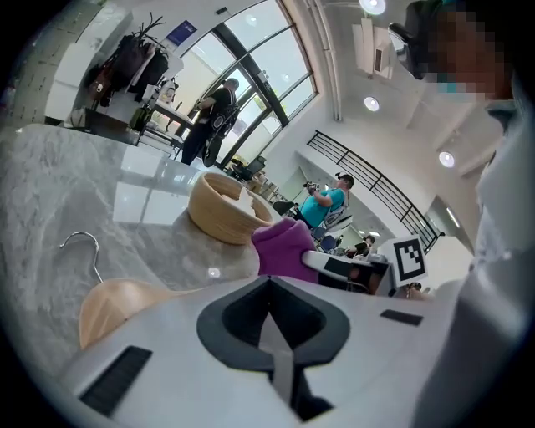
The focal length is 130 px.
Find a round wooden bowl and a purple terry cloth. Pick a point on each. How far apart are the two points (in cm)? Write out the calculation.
Round wooden bowl: at (221, 221), depth ≈ 23.6 cm
Purple terry cloth: at (281, 242), depth ≈ 21.0 cm
Gap in the image plane ≈ 11.7 cm
Depth gap = 23.6 − 21.0 = 2.6 cm
Distance = √(gap in the image plane² + depth gap²) = √(11.7² + 2.6²) = 12.0 cm
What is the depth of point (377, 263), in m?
0.139
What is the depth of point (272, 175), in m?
4.904
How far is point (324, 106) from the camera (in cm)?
365.6
